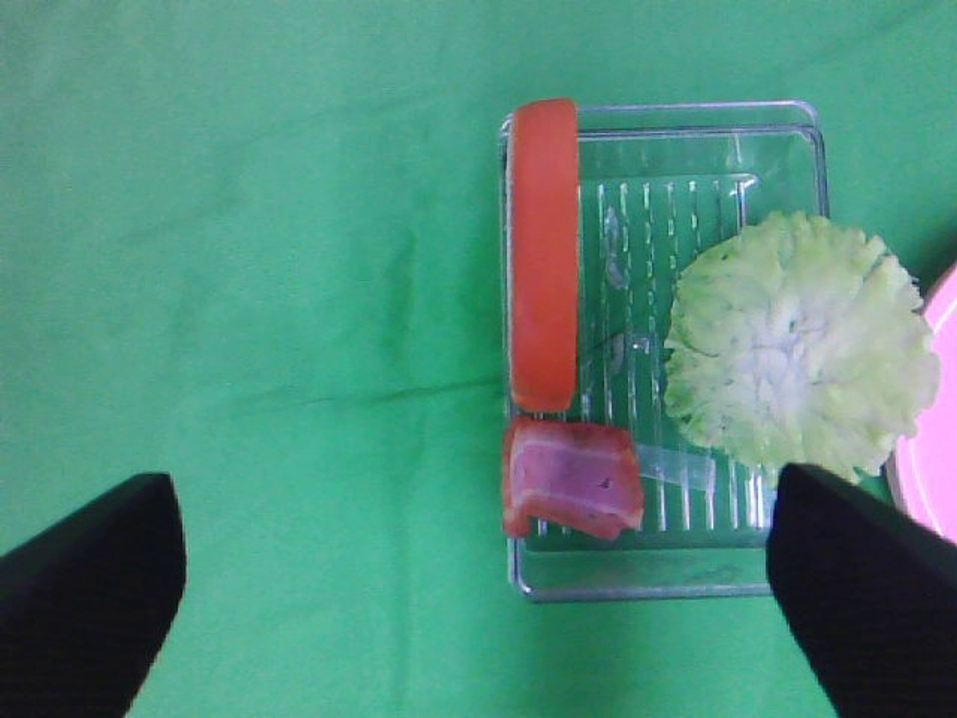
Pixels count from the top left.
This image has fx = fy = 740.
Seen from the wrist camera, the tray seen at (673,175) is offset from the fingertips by 9.8 cm to the right.
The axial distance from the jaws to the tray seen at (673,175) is 25.1 cm.
